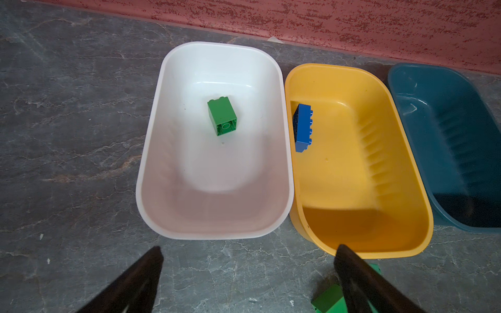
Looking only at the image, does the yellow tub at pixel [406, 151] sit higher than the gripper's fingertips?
yes
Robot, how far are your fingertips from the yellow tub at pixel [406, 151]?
255 mm
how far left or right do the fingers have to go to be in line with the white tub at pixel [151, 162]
106 mm to the left
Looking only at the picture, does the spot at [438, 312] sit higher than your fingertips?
no
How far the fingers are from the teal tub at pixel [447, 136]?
428 mm
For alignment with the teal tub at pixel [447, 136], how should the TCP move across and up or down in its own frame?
360 mm to the right, 25 mm down
